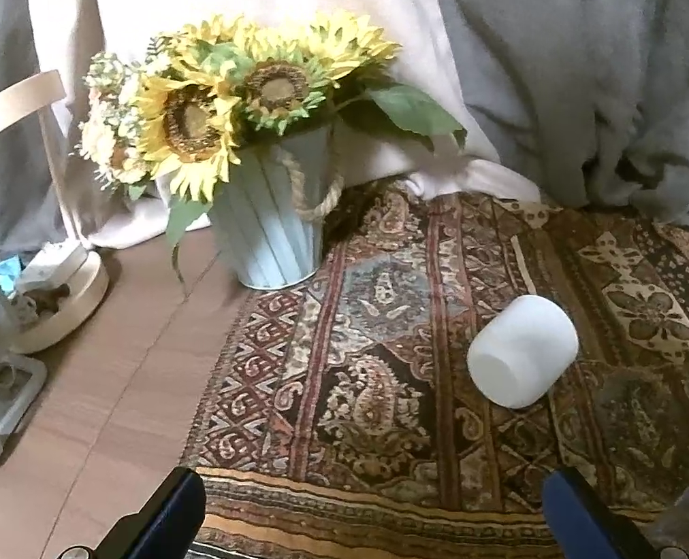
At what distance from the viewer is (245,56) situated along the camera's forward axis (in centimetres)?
26.5

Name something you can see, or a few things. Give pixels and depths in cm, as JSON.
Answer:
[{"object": "white cup", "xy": [522, 350], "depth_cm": 26.2}, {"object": "smooth wood-grain desk", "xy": [107, 367], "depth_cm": 36.6}, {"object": "woven paisley cloth", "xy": [379, 408], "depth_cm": 29.8}]

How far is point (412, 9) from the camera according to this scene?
367 mm

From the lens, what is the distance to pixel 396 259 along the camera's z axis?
45.4 cm

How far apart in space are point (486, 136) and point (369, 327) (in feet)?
0.999

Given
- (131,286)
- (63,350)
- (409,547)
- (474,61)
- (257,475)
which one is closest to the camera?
(409,547)

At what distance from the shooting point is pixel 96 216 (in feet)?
1.870

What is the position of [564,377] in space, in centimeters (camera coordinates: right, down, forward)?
(18.0, 7.5, 30.2)

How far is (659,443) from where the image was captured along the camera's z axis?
23.5 centimetres

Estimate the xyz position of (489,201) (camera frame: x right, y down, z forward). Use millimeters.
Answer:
(178, -102, 496)

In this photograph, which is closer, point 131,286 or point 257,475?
point 257,475

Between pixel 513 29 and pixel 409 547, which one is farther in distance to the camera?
pixel 513 29

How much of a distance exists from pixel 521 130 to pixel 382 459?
0.423m

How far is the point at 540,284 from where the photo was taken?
1.317 ft

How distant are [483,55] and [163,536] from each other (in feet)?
1.716

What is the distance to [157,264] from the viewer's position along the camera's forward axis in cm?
51.5

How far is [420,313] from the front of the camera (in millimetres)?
380

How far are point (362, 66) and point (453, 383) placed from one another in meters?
0.282
